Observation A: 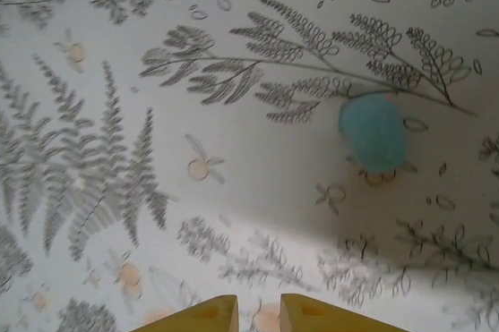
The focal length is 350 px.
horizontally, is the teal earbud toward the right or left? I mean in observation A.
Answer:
Right.
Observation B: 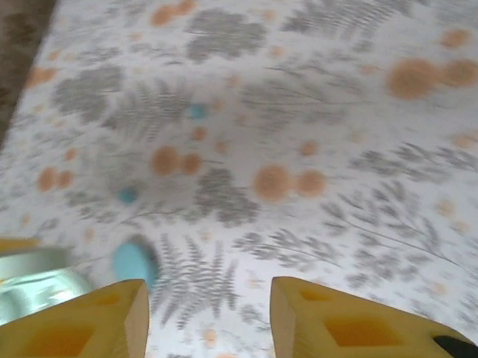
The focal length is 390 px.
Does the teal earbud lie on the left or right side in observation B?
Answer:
Left.
